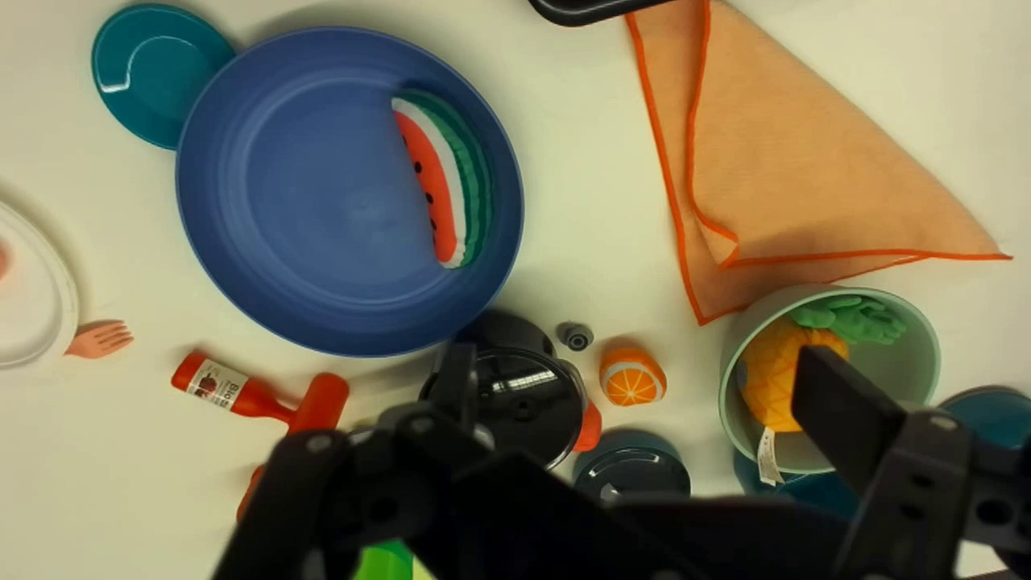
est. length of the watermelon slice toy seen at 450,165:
4.8 inches
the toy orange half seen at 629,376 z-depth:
19.9 inches
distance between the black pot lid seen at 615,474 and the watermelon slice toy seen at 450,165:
13.1 inches
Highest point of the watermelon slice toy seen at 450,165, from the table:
2.2 inches
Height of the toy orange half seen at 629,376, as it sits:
1.7 inches
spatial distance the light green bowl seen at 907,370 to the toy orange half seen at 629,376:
9.1 inches
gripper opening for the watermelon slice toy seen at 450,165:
2.0 inches
